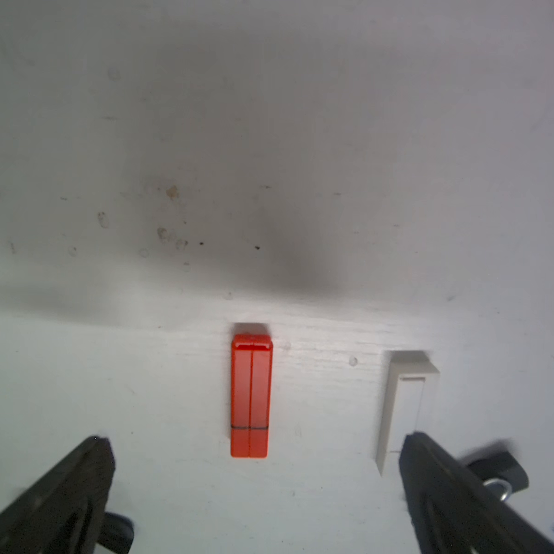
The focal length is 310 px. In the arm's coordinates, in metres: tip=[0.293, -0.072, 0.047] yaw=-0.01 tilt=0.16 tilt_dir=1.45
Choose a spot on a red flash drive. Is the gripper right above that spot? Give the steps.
Red flash drive: pixel (253, 347)
Where the gripper would land: (259, 377)
Error right in the picture ≈ -0.003 m
Error up in the picture ≈ 0.012 m
Picture right, in the arm's axes = (cos(yaw), sin(yaw)) = (cos(-0.01), sin(-0.01)) = (1.000, -0.010)
Picture up, in the arm's axes = (-sin(yaw), cos(yaw)) = (0.010, 1.000)
Move = error right · picture right + error up · picture up = -0.003 · (1.000, -0.010) + 0.012 · (0.010, 1.000) = (-0.003, 0.012) m
Goal = tip + move = (0.293, -0.072) + (-0.003, 0.012) = (0.290, -0.060) m
Length of the move = √((-0.003)² + 0.012²) = 0.012 m
Lined up (within 0.02 m)? 0.012 < 0.02, so yes
